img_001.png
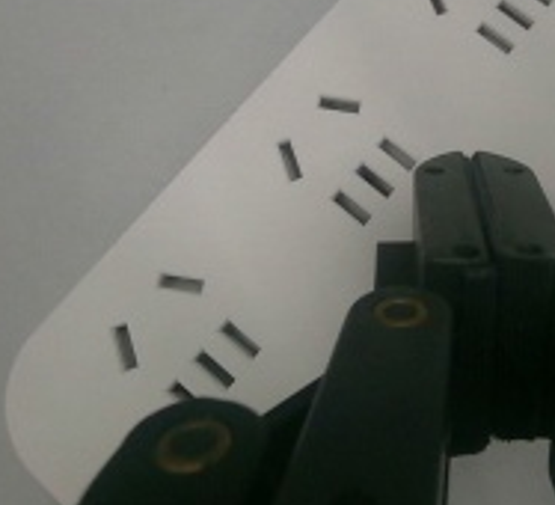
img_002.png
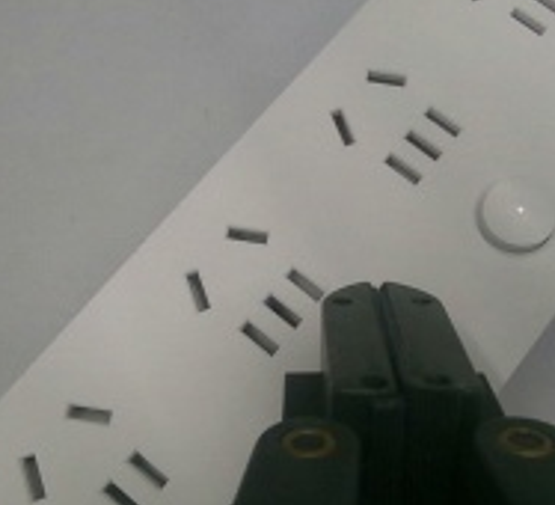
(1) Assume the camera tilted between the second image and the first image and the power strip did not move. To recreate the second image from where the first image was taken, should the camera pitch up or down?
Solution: Up.
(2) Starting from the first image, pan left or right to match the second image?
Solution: Right.
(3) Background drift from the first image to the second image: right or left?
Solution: Left.
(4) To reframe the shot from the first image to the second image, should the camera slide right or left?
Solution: Right.
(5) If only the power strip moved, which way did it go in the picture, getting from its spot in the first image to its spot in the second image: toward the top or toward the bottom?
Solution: Toward the bottom.
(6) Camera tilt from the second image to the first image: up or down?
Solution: Down.
